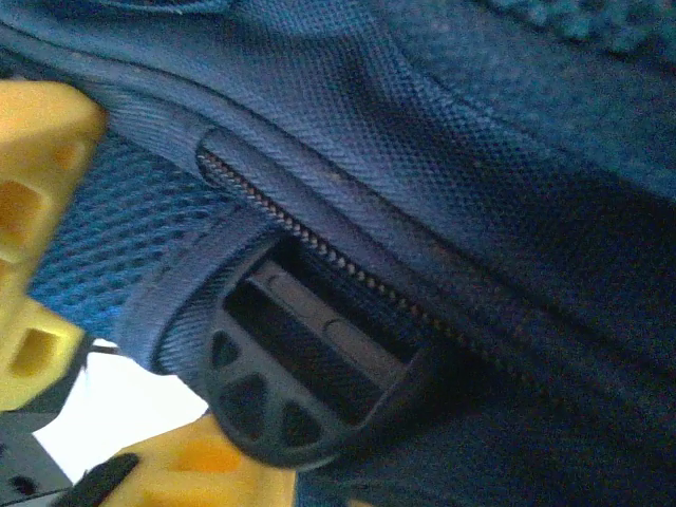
[request] Camera-to-point at column 146, row 420 range? A rough figure will do.
[reply] About 20 cm
[request] What is the depth value of the point at column 126, row 256? A rough figure will do.
[reply] About 8 cm
[request] between the point at column 528, row 369 and the point at column 129, row 134 which is further from camera
[reply] The point at column 129, row 134
